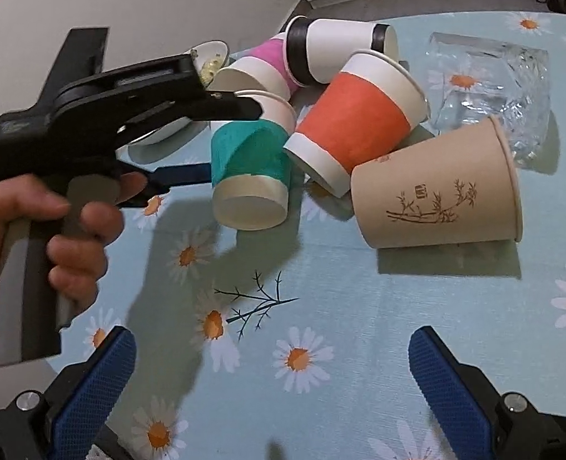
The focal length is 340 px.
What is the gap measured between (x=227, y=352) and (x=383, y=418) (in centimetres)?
11.6

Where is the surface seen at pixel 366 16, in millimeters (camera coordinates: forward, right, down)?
(1161, 347, -862)

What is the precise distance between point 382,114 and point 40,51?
0.739 m

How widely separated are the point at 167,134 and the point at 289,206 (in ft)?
0.742

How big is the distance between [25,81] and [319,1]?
52.66 inches

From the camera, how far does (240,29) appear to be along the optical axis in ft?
3.495

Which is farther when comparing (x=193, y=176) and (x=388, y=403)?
(x=193, y=176)

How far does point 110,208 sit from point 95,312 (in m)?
0.208

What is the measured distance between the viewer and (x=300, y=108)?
0.324 metres

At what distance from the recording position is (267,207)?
0.235 metres

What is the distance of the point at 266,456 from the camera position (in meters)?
0.175

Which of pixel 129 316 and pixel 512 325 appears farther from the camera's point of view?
pixel 129 316

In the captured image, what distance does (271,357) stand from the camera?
0.210 m

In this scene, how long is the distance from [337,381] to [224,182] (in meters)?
0.148

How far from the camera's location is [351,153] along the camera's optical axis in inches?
8.25

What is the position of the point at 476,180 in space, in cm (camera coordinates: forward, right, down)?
(14.0, 9.1, -2.3)

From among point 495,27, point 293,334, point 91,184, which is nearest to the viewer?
point 91,184

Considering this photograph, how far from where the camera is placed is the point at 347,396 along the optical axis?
6.90 inches

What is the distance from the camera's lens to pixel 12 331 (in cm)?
12.2

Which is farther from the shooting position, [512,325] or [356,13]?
[356,13]

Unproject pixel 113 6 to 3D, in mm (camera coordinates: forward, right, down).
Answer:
(652, -422, -574)

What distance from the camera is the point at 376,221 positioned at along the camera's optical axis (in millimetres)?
176

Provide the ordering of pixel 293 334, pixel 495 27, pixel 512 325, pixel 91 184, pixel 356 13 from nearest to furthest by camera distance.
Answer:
pixel 512 325, pixel 91 184, pixel 293 334, pixel 495 27, pixel 356 13
